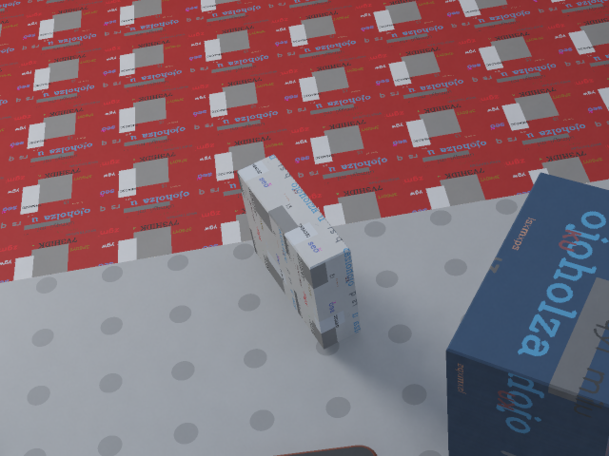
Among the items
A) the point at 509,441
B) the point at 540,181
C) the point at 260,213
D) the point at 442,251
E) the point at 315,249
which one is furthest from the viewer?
the point at 442,251

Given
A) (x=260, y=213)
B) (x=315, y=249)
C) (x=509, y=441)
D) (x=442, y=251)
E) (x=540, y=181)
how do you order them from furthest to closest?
1. (x=442, y=251)
2. (x=260, y=213)
3. (x=315, y=249)
4. (x=540, y=181)
5. (x=509, y=441)

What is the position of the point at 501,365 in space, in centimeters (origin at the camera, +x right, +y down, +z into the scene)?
(7.0, 4.9, 35.9)

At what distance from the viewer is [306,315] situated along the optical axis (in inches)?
22.96

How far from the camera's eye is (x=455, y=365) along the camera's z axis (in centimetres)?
37.1

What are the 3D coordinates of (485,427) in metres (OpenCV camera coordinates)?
(0.070, 0.077, 0.391)

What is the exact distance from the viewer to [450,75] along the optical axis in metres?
2.144

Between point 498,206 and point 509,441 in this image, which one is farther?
point 498,206

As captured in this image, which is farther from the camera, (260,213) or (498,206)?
(498,206)

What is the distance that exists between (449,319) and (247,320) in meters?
0.119

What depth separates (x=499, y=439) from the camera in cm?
39.2

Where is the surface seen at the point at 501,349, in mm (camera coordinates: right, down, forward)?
(71, 44, 364)

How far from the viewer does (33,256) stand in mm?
1921

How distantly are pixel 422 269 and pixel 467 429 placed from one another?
222mm

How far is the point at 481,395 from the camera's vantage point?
14.83 inches

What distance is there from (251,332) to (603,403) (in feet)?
0.934

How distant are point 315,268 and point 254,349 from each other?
0.083m

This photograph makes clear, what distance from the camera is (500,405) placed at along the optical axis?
1.229ft

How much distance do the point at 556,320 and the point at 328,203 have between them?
1.559 meters

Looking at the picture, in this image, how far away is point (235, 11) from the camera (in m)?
2.399

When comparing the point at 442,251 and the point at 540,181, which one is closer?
the point at 540,181

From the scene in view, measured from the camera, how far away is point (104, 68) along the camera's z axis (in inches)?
90.75

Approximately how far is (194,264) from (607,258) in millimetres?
313
